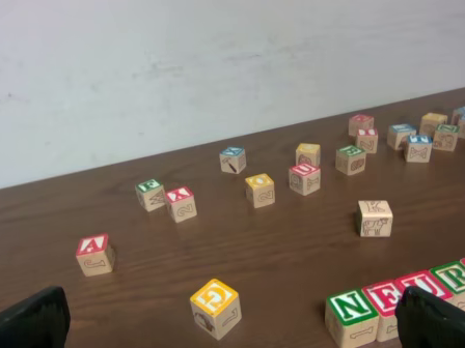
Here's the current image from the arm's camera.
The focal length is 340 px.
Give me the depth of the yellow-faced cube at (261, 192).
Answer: roughly 42.3 centimetres
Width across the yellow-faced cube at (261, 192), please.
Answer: roughly 3.6 centimetres
